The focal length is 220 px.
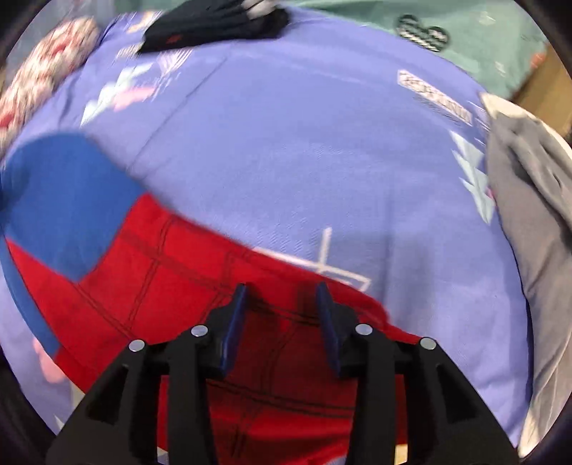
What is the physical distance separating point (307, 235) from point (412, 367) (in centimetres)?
10.8

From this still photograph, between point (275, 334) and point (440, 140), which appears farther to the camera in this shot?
point (440, 140)

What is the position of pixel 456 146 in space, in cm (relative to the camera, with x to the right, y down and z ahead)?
(26.0, -13.0, 23.3)

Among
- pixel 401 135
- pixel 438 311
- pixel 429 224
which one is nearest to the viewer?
pixel 438 311

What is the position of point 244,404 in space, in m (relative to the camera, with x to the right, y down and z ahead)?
(-0.021, 0.091, 0.090)

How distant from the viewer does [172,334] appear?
10.5 cm

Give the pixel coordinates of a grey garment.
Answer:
[529, 215]

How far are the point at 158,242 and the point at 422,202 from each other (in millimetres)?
221

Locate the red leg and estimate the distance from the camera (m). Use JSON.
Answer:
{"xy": [172, 272], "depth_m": 0.120}

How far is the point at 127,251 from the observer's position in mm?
122

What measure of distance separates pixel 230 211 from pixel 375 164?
137 mm

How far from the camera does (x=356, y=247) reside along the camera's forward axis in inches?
5.95

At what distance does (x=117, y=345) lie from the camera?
9.6 centimetres

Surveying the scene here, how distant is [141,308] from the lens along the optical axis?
0.108 metres

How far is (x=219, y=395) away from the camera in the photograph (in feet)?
0.299

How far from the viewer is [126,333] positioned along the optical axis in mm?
100

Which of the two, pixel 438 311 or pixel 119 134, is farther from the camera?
pixel 119 134

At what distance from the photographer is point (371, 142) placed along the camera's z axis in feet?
0.652

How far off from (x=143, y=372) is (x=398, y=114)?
1.101ft
